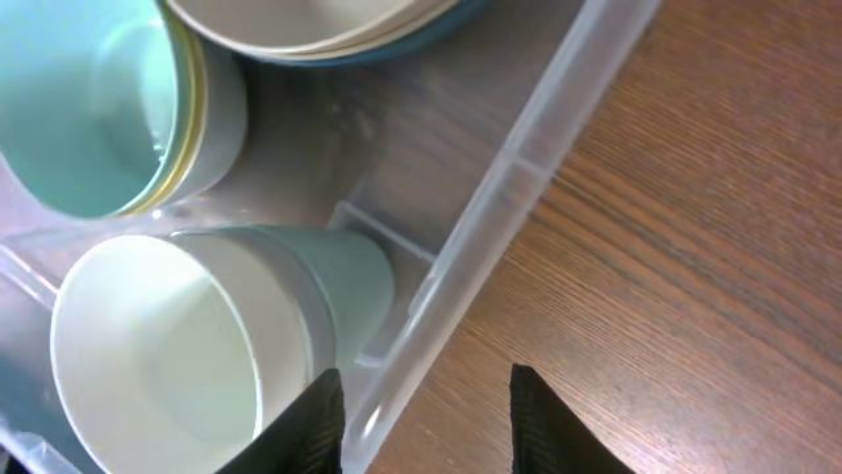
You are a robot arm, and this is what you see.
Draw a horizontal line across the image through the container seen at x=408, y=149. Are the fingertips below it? Yes.
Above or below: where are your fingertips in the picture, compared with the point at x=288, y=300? Below.
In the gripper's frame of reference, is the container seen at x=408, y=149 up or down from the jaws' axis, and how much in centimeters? Up 1.9 centimetres.
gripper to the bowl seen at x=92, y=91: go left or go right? Left.
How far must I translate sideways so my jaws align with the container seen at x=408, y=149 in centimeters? Left 0.6 centimetres.
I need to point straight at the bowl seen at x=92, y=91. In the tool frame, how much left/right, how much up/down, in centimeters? Left 18.3 centimetres / up 4.6 centimetres.
